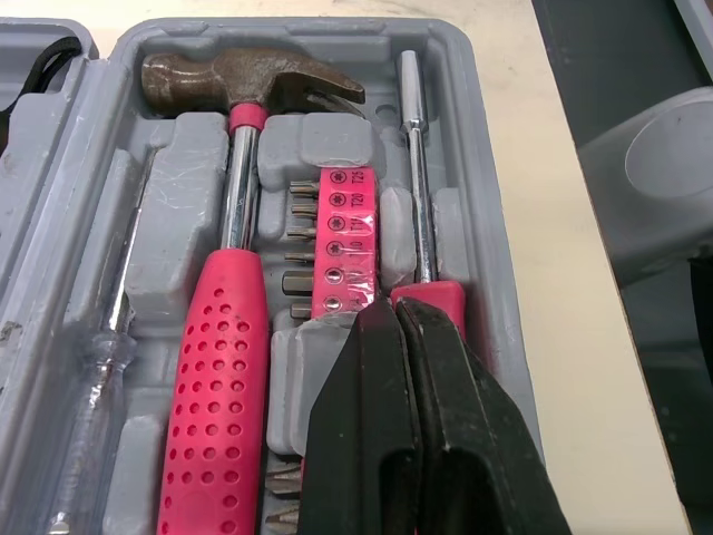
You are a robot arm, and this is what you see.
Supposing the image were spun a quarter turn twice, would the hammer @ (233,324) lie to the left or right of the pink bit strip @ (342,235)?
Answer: Right
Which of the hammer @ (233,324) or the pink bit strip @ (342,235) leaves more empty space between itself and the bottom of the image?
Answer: The pink bit strip
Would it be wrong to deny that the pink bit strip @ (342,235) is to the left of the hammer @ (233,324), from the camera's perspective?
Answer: No
